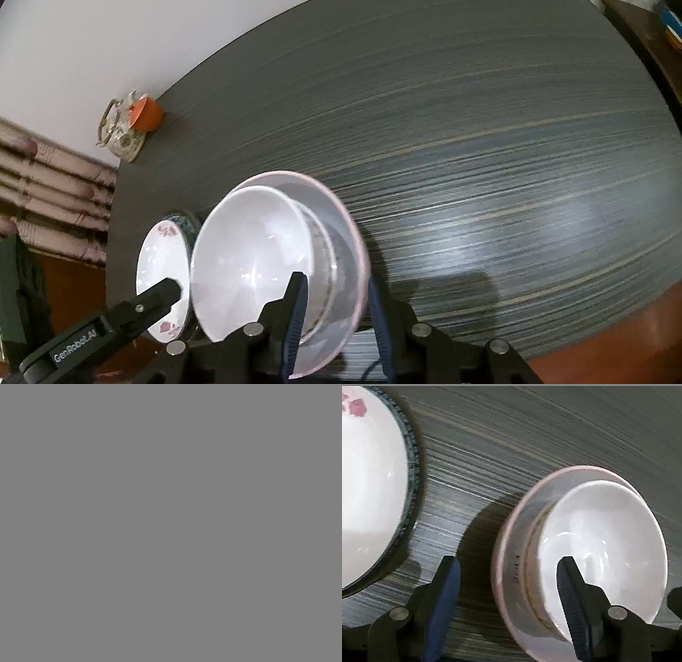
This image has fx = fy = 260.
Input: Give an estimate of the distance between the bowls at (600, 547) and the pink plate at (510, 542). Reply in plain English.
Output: Just about 84 mm.
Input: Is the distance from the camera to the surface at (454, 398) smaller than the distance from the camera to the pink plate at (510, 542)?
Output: no
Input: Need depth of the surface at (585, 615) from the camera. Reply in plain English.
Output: About 82 mm from the camera.
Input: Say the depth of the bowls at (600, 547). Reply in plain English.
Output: Maybe 200 mm.
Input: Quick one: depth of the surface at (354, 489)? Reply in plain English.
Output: The depth is 180 mm.
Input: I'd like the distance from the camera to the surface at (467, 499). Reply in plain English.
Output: Looks like 242 mm.
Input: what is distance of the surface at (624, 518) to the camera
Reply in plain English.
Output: 185 mm.
